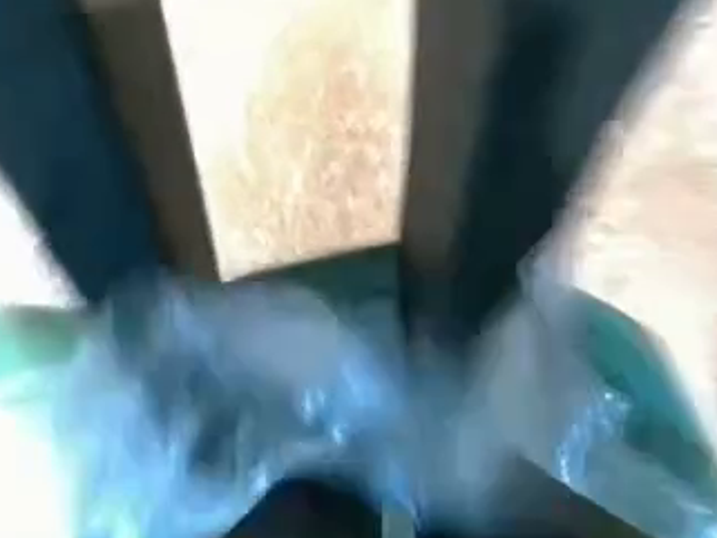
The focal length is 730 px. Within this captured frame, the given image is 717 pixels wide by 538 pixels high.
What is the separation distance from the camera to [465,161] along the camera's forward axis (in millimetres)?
77

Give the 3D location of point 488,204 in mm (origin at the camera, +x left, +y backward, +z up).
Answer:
(-14, -78, 7)

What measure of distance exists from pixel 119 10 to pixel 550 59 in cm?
4.1

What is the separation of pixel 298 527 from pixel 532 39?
50 mm

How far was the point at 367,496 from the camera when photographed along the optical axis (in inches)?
2.90

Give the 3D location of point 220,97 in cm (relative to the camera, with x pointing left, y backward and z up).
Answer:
(3.7, -19.8, 4.6)

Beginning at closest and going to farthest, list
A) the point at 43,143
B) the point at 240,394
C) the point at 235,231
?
1. the point at 43,143
2. the point at 240,394
3. the point at 235,231

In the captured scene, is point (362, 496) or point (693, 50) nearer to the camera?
point (362, 496)

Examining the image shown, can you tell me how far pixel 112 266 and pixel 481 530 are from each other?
0.050 meters

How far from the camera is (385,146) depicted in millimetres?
199

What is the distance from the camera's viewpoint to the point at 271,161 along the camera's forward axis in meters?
0.198

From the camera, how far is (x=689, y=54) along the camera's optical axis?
20.2 cm

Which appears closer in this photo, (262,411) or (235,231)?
(262,411)

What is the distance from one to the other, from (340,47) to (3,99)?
0.140m

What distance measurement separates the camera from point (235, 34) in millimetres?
198

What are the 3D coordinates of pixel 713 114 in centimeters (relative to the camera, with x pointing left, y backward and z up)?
(-9.6, -20.2, 4.2)

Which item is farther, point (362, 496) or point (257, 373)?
point (257, 373)

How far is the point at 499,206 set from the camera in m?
0.078

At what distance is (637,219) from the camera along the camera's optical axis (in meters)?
0.201

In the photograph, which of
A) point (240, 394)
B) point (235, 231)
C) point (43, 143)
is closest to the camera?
point (43, 143)

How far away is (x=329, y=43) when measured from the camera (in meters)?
0.199
